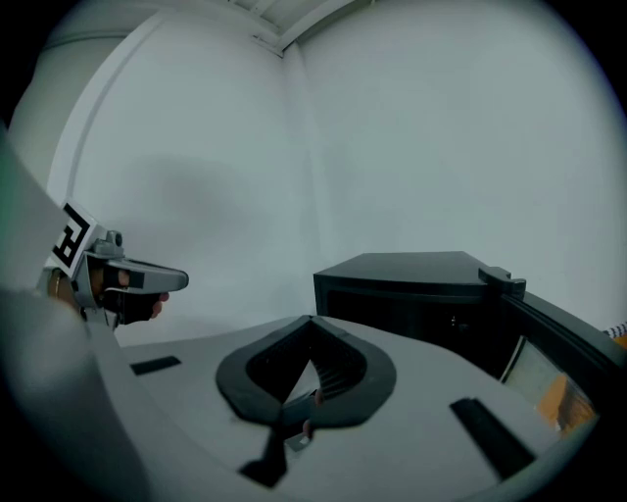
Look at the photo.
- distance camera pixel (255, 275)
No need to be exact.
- About 0.59 metres.
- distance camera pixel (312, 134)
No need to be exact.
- About 0.66 metres.
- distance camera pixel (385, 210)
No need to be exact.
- About 0.53 metres.
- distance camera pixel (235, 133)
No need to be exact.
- About 0.51 metres.
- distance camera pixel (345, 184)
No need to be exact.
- About 0.62 metres.
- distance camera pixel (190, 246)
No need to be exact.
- About 0.41 metres.
